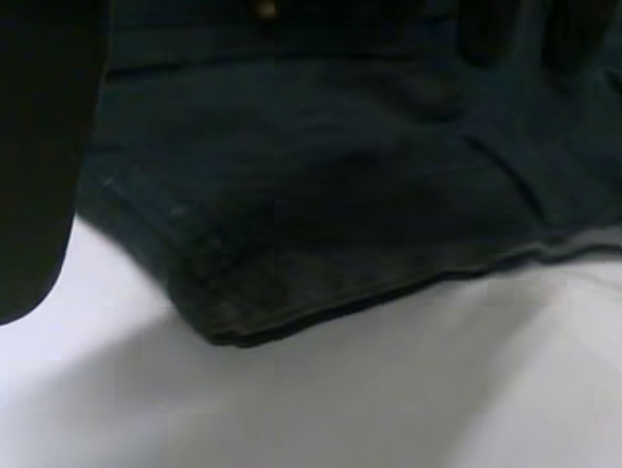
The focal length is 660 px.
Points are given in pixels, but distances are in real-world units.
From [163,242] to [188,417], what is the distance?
54mm

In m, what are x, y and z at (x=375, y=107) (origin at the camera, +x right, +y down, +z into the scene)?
(0.025, -0.048, 0.251)

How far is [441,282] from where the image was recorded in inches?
8.55

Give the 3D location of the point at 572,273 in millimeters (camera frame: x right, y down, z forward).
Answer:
(95, 14, 231)

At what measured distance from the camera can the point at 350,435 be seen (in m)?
0.181

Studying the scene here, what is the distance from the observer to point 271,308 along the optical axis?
0.643 ft

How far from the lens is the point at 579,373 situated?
207 millimetres

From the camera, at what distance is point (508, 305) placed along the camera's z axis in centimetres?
21.6

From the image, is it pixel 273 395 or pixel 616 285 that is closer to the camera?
pixel 273 395

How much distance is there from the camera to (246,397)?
0.182 metres

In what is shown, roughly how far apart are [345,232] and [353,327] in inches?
1.17

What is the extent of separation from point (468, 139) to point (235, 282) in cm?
11.2

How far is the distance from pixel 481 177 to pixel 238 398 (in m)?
0.125

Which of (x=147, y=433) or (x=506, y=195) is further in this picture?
(x=506, y=195)

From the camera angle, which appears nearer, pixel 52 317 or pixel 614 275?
pixel 52 317

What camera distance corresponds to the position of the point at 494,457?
18.5cm

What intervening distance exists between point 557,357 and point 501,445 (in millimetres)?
40

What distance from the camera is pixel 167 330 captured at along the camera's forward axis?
0.188 m

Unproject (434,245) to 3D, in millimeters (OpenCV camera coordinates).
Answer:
(42, 4, 220)

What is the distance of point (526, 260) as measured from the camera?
23.0 cm

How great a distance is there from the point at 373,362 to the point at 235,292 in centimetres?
4.6
